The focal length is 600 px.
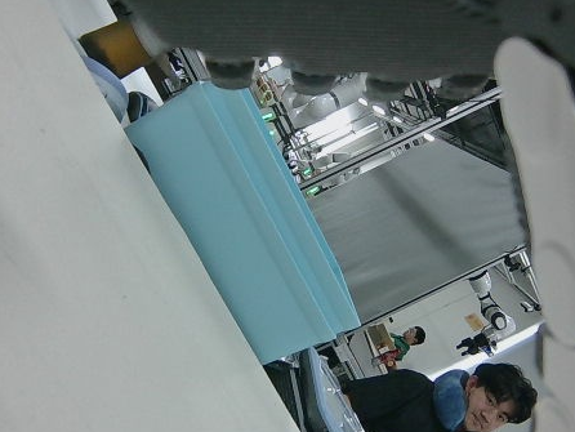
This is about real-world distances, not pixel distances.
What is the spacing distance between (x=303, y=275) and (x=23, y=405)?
408mm

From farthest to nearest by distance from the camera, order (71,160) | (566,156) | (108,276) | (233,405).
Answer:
(233,405) > (71,160) > (108,276) > (566,156)

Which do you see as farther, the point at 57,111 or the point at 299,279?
the point at 299,279

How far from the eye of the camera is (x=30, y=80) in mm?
438

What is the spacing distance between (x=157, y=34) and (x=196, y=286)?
1.655 ft

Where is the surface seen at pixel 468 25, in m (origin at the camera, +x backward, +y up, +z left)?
(-0.081, 0.026, -0.025)

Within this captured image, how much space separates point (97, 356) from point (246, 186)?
0.311 metres

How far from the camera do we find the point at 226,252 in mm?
642

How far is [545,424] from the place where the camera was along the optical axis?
0.340 ft

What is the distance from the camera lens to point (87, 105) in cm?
53.2

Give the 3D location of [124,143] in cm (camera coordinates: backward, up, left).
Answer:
(-57.7, 6.8, 15.4)

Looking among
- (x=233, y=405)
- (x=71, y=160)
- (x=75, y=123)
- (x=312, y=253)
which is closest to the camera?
(x=71, y=160)

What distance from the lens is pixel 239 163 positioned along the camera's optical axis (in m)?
0.622

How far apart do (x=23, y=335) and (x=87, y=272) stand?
0.094 m

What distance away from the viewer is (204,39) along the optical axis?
90 millimetres

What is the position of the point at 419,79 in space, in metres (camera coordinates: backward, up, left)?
(-0.095, 0.022, -0.021)

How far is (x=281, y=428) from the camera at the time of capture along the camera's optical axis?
62.2 cm

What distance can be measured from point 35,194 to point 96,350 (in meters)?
0.101

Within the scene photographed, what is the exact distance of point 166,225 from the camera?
585 mm

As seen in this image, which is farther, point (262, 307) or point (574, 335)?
point (262, 307)

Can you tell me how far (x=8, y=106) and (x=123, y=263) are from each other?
129 millimetres

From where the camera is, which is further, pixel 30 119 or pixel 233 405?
pixel 233 405

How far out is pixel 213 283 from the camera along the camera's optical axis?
649 mm
